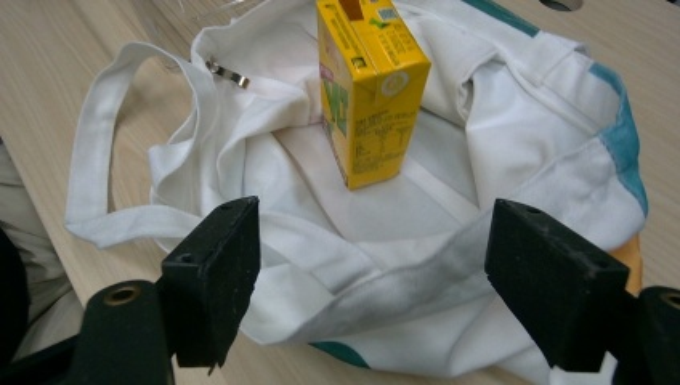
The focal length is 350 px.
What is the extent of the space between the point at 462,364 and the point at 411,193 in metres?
0.118

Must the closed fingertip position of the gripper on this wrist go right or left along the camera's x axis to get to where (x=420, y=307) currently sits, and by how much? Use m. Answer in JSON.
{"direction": "right", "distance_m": 0.028}

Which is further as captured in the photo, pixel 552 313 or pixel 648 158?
pixel 648 158

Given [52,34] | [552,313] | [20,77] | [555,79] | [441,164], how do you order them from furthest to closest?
[52,34] → [20,77] → [441,164] → [555,79] → [552,313]

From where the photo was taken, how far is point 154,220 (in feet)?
0.622

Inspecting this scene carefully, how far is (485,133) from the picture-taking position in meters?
0.231

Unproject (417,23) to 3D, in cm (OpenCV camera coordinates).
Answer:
(6.3, -13.6, 27.8)

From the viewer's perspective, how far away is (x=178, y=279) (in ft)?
0.216

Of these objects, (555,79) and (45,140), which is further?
(45,140)

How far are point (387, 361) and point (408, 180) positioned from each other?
0.129m

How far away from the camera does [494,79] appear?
242mm

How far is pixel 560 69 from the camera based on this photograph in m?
0.221

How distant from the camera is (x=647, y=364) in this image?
0.056m

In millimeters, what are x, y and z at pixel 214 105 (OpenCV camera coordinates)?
(-84, -58, 232)

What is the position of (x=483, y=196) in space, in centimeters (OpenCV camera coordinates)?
(9.4, 0.3, 22.7)

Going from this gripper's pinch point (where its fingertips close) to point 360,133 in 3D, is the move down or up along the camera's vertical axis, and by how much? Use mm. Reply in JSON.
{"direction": "up", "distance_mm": 40}

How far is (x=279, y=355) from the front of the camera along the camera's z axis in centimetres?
20.5

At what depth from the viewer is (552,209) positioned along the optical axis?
0.153 metres

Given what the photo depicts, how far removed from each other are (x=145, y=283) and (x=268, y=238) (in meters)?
0.126

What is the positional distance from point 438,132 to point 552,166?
0.135 meters

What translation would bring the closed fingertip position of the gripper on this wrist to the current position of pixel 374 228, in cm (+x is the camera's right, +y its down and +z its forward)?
(1.6, 1.9, 13.1)

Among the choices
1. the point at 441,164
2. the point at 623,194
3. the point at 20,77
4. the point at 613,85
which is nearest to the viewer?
the point at 623,194

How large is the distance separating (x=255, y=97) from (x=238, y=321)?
8.77 inches

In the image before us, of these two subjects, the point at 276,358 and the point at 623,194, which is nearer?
the point at 623,194

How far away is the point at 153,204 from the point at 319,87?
0.144 m

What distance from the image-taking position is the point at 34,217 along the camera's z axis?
0.354 m

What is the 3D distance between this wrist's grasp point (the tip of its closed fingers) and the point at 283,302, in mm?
82
